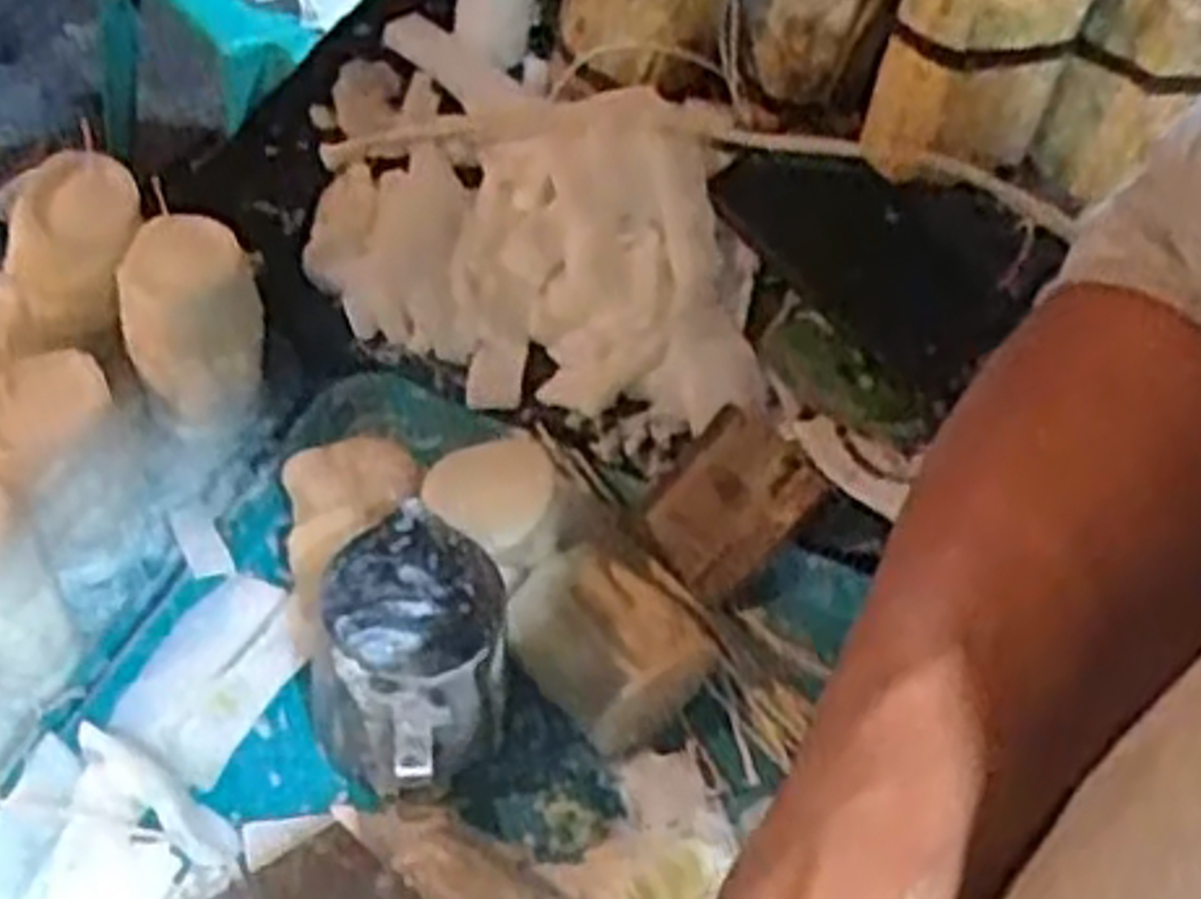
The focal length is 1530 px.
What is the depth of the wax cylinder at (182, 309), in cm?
77.0
